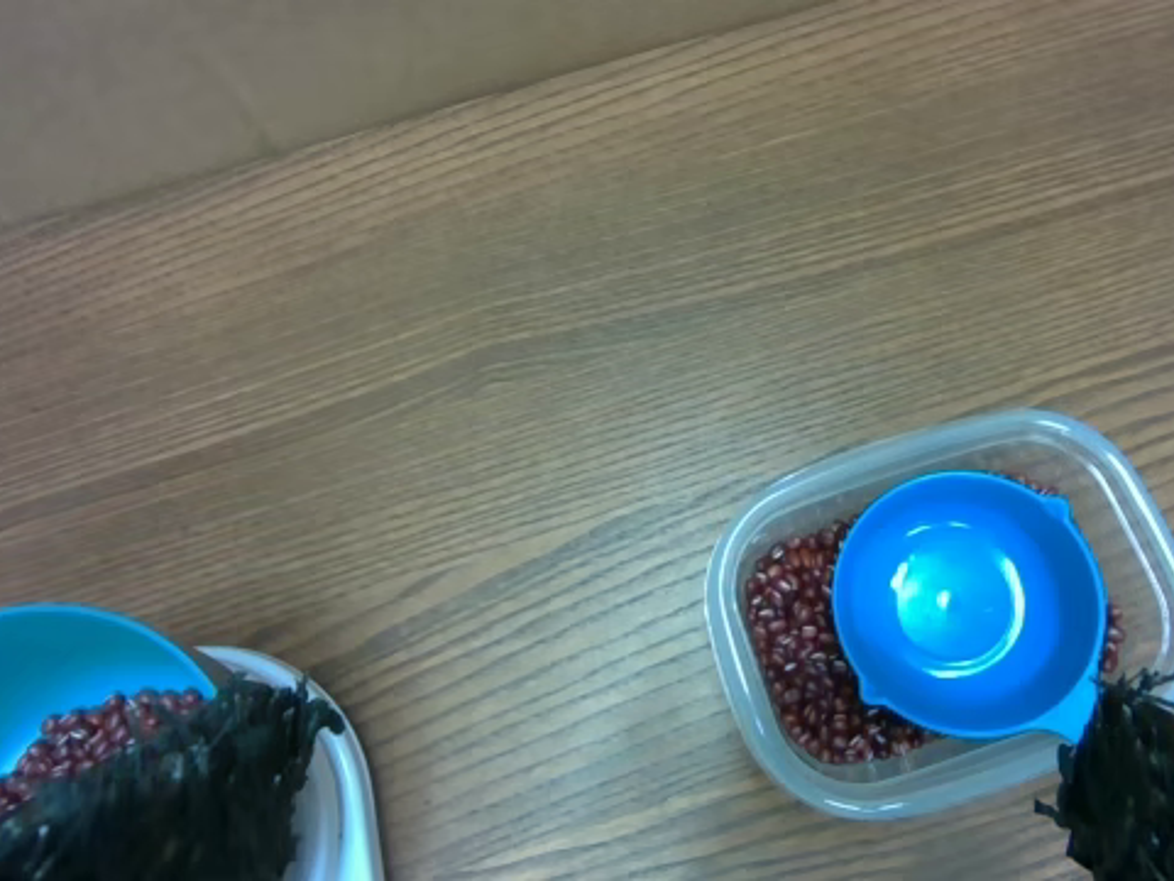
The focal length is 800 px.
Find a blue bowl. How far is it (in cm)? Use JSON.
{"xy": [969, 600], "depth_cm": 29.0}
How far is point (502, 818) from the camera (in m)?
0.319
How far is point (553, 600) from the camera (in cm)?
34.7
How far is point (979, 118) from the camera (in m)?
0.423
